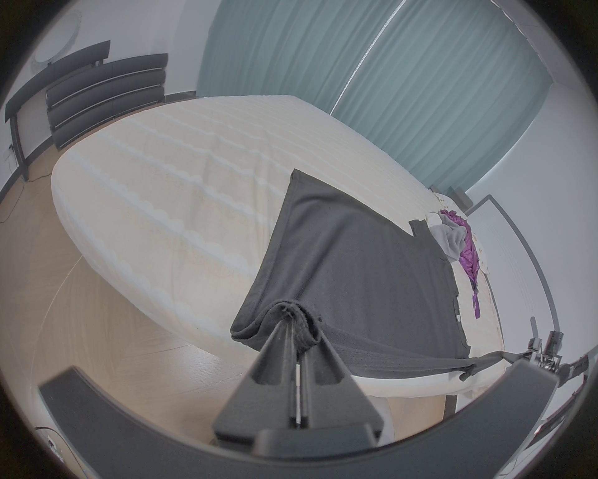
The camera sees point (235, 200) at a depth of 9.0 inches.
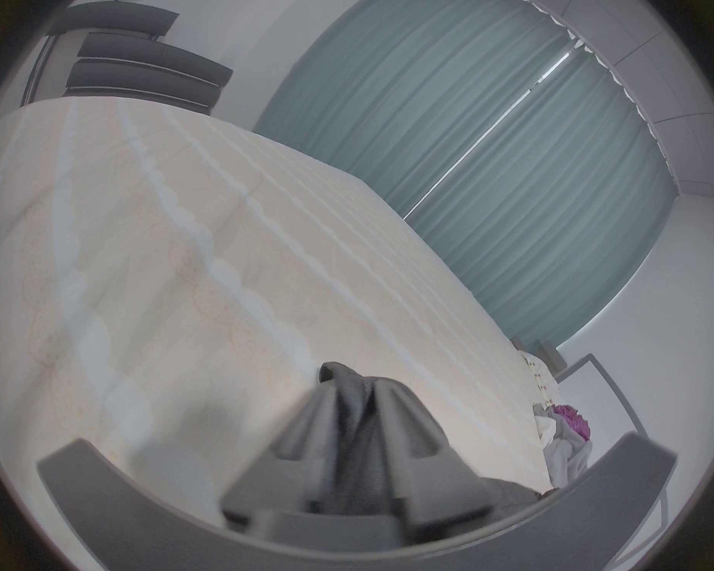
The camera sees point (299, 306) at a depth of 5.2 inches.
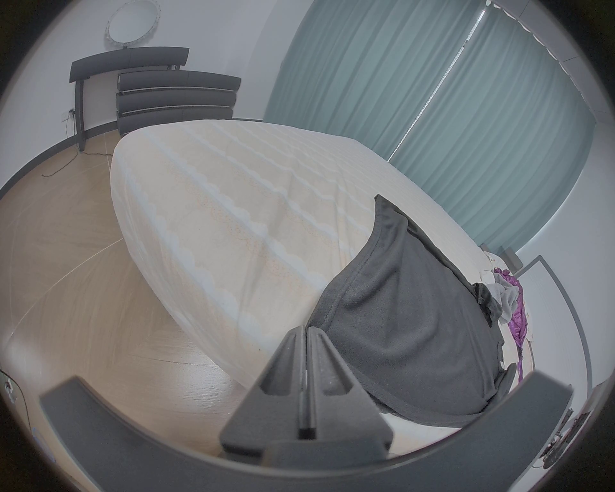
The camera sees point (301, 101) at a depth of 60.1 inches.
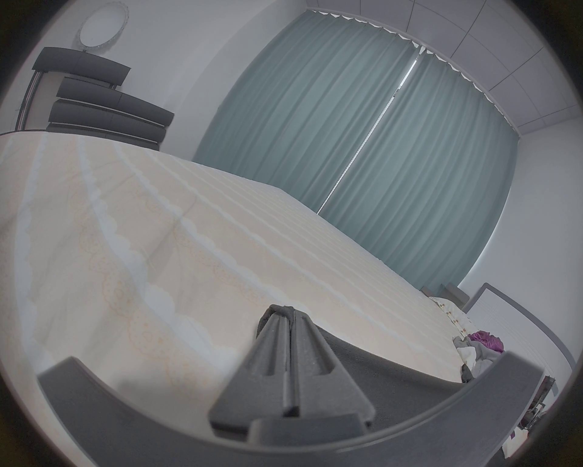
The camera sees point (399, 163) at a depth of 45.0 inches.
